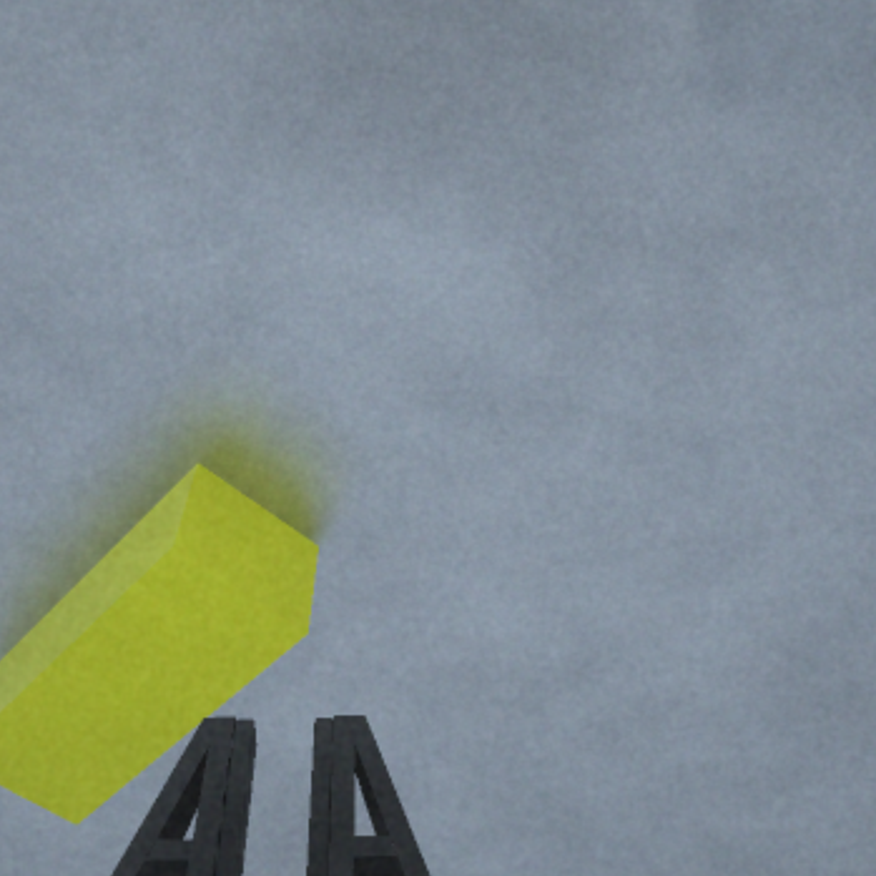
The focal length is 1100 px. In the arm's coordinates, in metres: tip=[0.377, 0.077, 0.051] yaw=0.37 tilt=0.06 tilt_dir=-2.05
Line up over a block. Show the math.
Block: at (141, 648)
Where the gripper would land: (348, 260)
Offset right in the image ≈ -0.047 m
Offset up in the image ≈ -0.084 m
Image right, in the arm's axes = (cos(yaw), sin(yaw)) = (cos(0.37), sin(0.37)) = (0.932, 0.362)
Image up, in the arm's axes = (-sin(yaw), cos(yaw)) = (-0.362, 0.932)
Move = offset right × image right + offset up × image up = -0.047 × (0.932, 0.362) + (-0.084) × (-0.362, 0.932) = (-0.013, -0.095) m
Goal = tip + move = (0.377, 0.077) + (-0.013, -0.095) = (0.364, -0.018) m
Length of the move = √((-0.013)² + (-0.095)²) = 0.096 m
Lined up before moving (within 0.02 m)? 0.096 ≥ 0.02, so no
